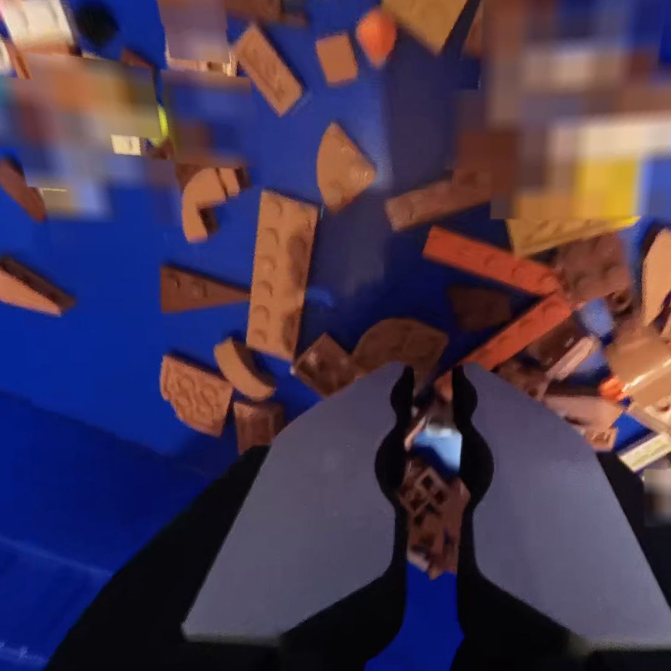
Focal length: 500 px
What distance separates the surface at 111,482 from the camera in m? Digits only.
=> 0.195
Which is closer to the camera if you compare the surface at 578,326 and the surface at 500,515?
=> surface at 500,515
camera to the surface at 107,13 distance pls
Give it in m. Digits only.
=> 0.144
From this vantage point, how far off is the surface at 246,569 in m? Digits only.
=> 0.072
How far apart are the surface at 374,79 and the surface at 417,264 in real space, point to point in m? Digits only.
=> 0.046
